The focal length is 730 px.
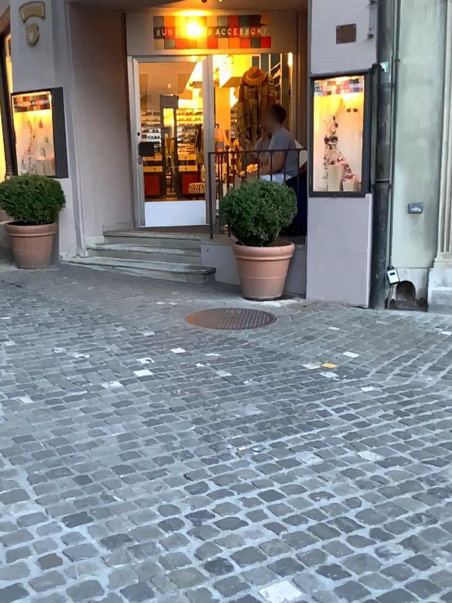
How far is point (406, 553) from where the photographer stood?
8.01 ft

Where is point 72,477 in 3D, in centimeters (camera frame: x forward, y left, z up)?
(296, 62, -72)

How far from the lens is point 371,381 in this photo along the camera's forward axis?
436 centimetres

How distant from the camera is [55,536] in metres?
2.49

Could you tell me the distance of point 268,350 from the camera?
497 centimetres

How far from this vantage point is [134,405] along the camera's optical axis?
12.5ft

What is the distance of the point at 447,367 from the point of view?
4.67m

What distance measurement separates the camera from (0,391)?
13.0 ft

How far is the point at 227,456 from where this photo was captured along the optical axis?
3.22 meters

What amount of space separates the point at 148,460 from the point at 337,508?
33.6 inches

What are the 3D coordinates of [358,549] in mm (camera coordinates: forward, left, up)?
(2457, -439, -826)

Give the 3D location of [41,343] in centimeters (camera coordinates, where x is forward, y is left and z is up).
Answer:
(493, 125, -29)

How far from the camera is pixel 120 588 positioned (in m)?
2.20
